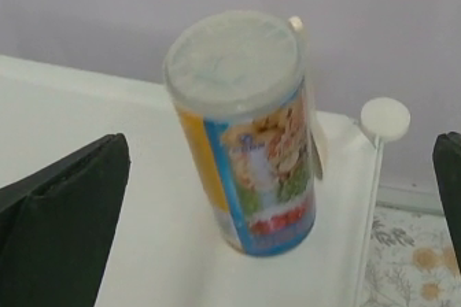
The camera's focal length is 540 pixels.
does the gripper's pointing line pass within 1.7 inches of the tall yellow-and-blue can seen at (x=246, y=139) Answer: no
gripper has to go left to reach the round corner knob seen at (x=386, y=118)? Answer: no
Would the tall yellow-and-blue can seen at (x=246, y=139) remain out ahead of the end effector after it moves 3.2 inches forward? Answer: no
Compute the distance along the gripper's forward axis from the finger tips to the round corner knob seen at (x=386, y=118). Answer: ~5.6 inches
